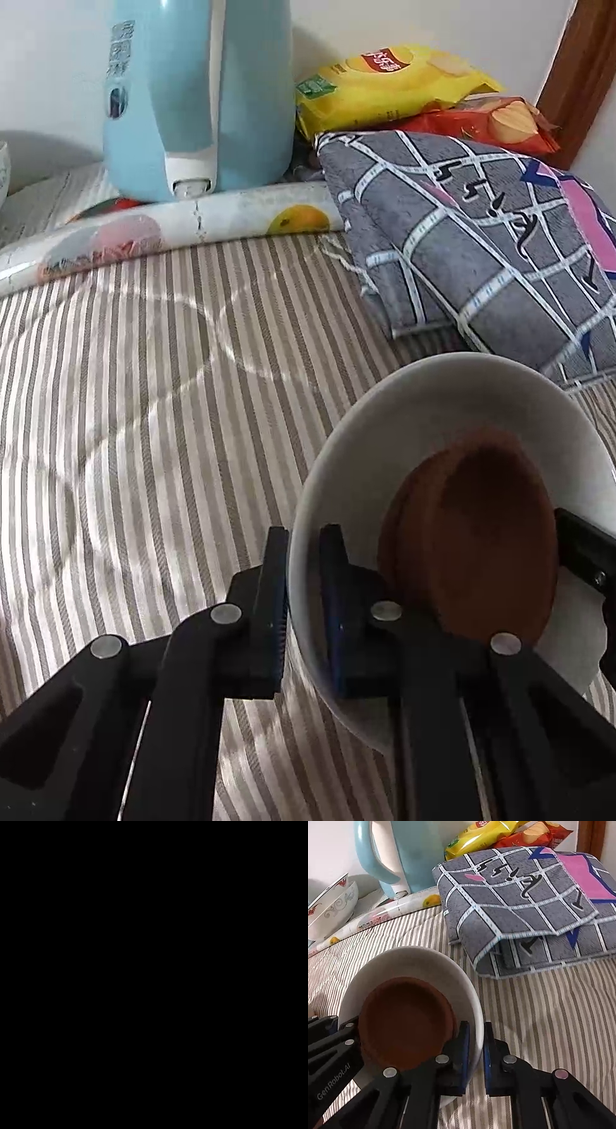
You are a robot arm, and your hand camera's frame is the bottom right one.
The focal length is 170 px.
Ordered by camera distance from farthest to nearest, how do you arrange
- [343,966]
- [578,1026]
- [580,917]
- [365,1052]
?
[343,966] → [580,917] → [578,1026] → [365,1052]

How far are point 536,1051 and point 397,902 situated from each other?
289 millimetres

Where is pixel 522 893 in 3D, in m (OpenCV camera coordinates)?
(0.071, -0.100, 0.175)

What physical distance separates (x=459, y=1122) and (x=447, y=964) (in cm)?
14.3

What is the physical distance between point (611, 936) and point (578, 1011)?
10.8 cm

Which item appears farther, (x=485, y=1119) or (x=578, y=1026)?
(x=578, y=1026)

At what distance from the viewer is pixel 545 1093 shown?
2.19 inches

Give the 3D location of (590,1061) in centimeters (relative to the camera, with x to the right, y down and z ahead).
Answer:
(12.2, 8.1, 10.9)

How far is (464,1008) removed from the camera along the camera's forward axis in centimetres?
11.5

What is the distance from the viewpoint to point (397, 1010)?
0.123 m

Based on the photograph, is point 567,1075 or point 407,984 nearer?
point 567,1075

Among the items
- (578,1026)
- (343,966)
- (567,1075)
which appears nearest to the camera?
(567,1075)

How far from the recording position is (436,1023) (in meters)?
0.117

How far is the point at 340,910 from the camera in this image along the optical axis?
282mm

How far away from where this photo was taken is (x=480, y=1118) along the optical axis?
10.9 cm

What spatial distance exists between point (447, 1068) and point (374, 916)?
11.34 inches

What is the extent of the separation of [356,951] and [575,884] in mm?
359

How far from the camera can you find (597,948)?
0.151 m

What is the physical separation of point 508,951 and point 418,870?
214 millimetres

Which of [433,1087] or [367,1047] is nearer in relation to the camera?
[433,1087]

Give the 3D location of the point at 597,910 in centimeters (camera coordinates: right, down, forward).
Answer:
(16.8, -8.6, 14.7)

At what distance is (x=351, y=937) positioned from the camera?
0.293 metres

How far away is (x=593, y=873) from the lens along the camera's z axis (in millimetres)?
150
